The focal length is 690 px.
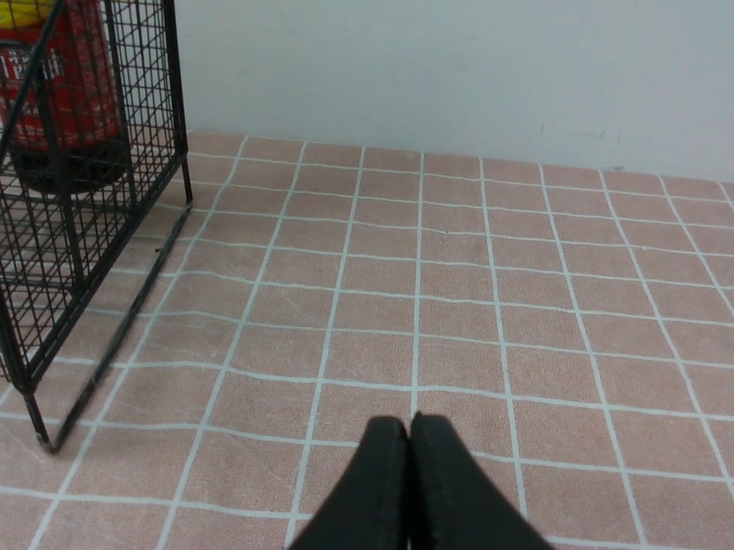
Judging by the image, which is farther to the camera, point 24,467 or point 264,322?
point 264,322

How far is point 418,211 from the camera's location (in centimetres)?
51.5

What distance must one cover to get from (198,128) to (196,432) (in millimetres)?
369

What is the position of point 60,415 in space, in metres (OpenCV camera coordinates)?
(-0.143, 0.066, 0.328)

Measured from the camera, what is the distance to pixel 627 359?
1.257ft

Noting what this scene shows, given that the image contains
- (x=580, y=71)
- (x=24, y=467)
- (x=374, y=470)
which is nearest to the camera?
(x=374, y=470)

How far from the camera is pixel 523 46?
55.0 centimetres

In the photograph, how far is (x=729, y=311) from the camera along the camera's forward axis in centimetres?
42.7

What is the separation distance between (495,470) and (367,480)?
0.24 metres

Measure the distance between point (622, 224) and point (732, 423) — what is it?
0.664 feet

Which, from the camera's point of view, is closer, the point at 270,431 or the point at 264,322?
the point at 270,431

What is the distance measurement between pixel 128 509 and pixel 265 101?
398mm

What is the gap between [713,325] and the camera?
41.3cm

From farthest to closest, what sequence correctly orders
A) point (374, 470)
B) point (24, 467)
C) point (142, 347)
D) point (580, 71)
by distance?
point (580, 71), point (142, 347), point (24, 467), point (374, 470)

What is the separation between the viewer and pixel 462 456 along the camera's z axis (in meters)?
0.10

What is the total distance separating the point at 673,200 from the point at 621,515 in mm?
334

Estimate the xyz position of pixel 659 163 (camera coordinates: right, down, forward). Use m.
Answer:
(0.252, -0.097, 0.595)

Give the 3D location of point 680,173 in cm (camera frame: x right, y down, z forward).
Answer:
(27.2, -8.9, 59.9)

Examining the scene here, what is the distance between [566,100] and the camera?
1.877 feet

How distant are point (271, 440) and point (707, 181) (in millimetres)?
452

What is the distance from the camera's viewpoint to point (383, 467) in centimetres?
9.4

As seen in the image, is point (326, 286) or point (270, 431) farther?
point (326, 286)

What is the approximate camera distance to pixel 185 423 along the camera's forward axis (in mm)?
329
